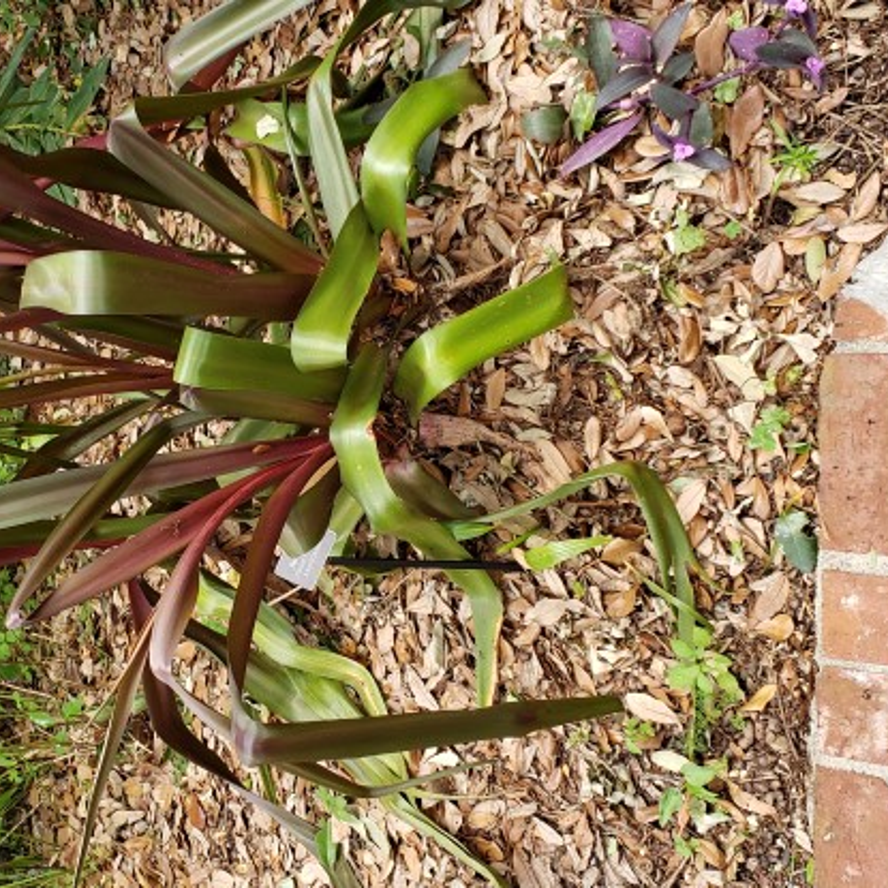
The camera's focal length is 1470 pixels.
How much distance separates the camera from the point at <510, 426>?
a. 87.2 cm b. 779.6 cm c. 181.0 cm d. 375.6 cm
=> c.
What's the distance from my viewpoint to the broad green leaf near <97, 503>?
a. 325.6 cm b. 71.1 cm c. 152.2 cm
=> c.
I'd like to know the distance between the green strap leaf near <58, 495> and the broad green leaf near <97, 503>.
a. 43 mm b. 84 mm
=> b.
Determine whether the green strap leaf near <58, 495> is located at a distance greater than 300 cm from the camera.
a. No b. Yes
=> a.
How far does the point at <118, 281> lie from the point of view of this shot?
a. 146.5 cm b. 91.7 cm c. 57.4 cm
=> a.
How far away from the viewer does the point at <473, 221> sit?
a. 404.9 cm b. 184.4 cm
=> b.
